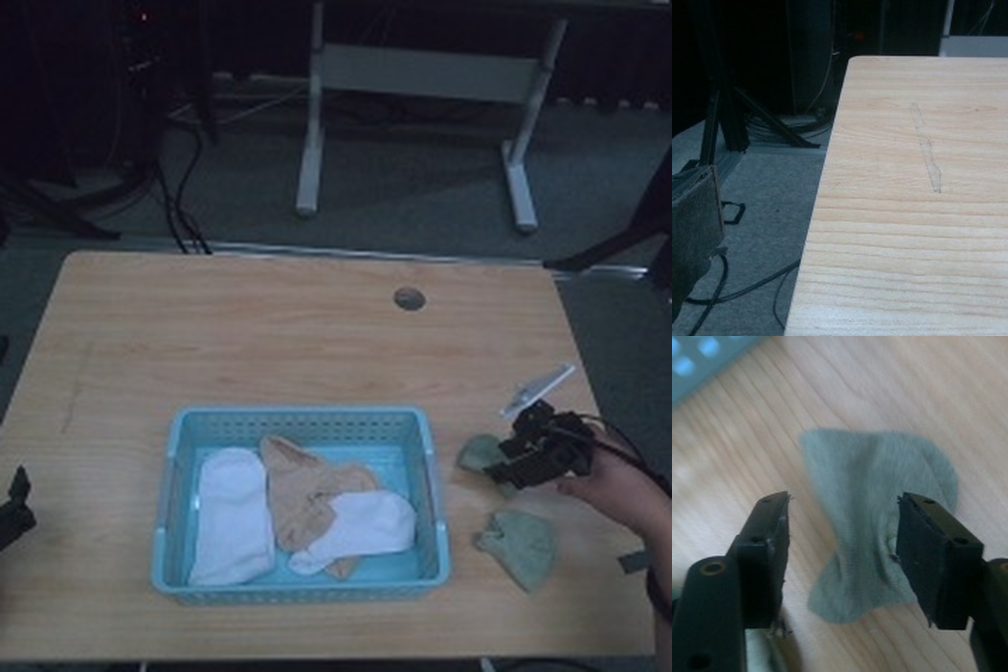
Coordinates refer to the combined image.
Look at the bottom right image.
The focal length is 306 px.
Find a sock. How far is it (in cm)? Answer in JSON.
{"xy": [868, 469], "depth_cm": 14.3}
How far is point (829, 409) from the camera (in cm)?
15.9
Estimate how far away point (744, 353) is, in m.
0.16
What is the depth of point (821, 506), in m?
0.15
